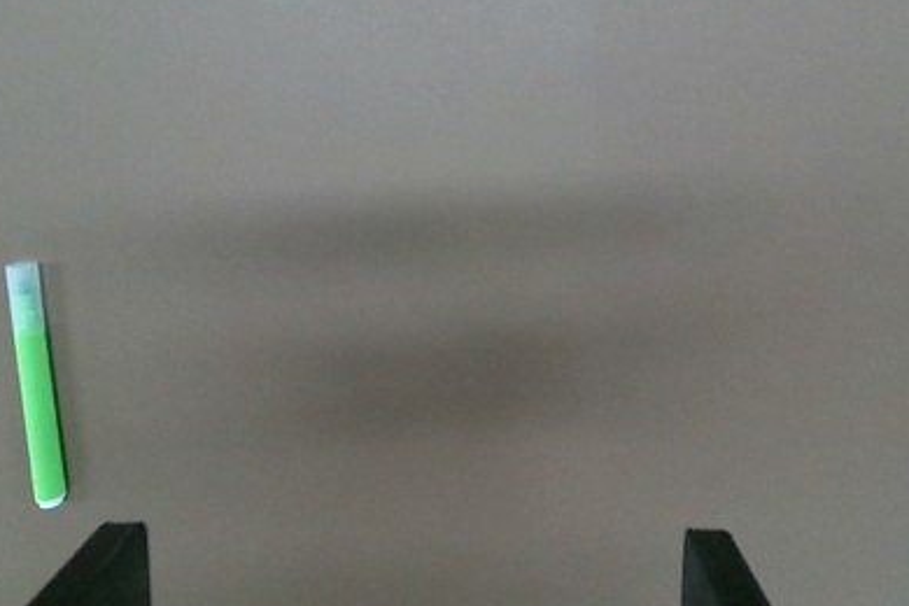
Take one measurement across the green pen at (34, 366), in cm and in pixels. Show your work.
Actual size ≈ 13.2 cm
Edges: (20, 261), (53, 506)
Size in pixels = √((53 - 20)² + (506 - 261)²) = 247 px
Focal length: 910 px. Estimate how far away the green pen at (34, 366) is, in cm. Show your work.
Depth = focal length · actual size / size in pixels = 910 · 13.2 / 247 = 48.6 cm
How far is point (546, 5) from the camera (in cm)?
44.5
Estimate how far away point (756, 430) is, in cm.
48.4
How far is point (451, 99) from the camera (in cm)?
45.2
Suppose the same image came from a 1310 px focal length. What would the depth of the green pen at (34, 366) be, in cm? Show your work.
Depth = focal length · actual size / size in pixels = 1310 · 13.2 / 247 = 70.0 cm
